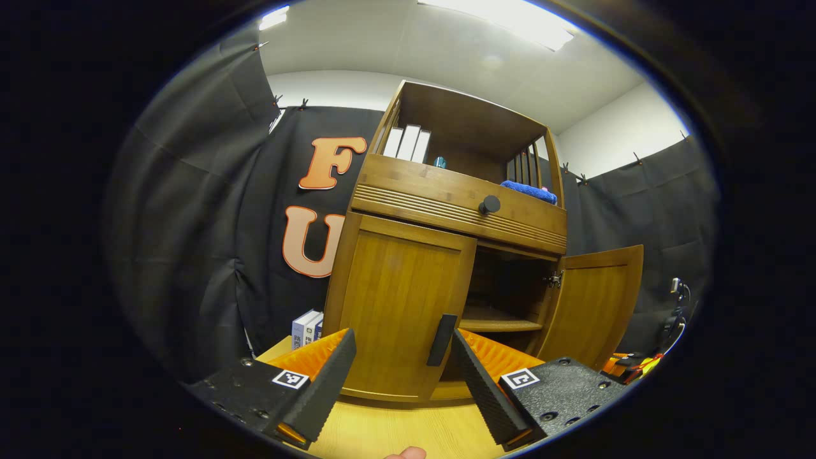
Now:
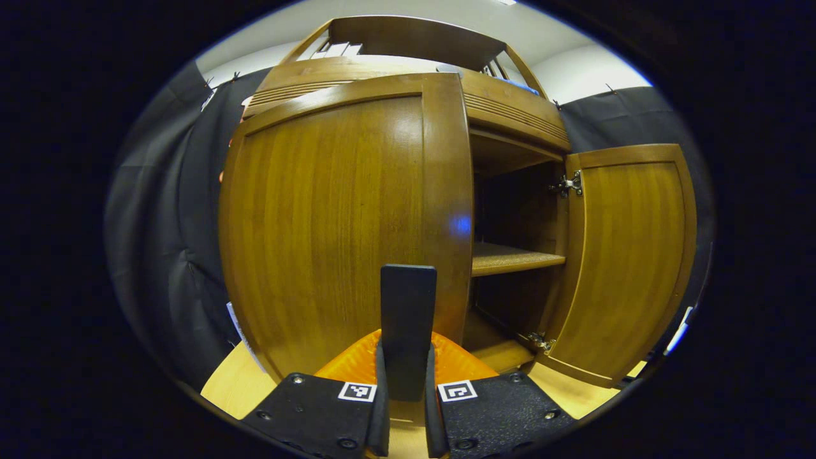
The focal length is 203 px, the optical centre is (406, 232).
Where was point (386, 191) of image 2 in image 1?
[447, 263]
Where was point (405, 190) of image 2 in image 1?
[454, 264]
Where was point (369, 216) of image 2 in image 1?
[439, 272]
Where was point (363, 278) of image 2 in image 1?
[431, 296]
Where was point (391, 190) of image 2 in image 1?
[449, 263]
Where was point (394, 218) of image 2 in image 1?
[448, 274]
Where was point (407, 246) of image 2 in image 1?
[451, 285]
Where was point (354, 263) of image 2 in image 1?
[429, 289]
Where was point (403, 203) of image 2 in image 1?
[453, 269]
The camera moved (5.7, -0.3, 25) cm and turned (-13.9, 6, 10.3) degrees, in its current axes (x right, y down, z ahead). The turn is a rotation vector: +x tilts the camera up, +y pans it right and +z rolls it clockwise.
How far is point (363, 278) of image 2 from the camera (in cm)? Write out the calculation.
Same point in image 1: (431, 296)
Lens distortion: too large to triangulate
Depth ~ 15.4 cm
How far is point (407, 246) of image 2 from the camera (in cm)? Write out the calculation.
Same point in image 1: (451, 285)
Lens distortion: too large to triangulate
Depth ~ 15.6 cm
